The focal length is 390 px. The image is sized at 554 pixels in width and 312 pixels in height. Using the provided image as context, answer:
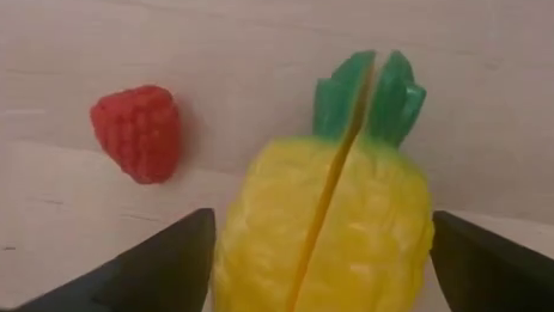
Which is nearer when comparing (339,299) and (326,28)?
(339,299)

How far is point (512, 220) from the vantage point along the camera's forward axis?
0.363 feet

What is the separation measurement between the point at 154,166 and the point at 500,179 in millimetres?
101

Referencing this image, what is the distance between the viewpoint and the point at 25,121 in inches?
4.98

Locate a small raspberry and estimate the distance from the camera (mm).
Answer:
(138, 132), 107 mm

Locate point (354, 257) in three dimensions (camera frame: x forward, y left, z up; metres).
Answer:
(0.079, -0.016, -0.021)

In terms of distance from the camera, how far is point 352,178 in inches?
3.26

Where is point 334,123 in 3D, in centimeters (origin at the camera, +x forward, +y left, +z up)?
(9.2, -1.4, 0.8)

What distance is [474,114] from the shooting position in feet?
0.367

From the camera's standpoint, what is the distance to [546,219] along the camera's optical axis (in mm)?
110

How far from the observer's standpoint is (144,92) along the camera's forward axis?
0.344 feet

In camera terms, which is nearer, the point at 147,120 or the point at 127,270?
the point at 127,270

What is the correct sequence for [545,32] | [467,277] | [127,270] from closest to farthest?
[127,270]
[467,277]
[545,32]

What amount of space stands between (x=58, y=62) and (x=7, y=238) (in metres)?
0.059

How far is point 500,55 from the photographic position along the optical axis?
111 mm

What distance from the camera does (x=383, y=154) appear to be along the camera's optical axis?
8.7 centimetres

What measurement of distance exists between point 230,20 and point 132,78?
35mm

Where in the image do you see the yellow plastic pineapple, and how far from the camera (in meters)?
(323,249), 0.080 meters

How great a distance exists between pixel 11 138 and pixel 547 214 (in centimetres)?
16.7
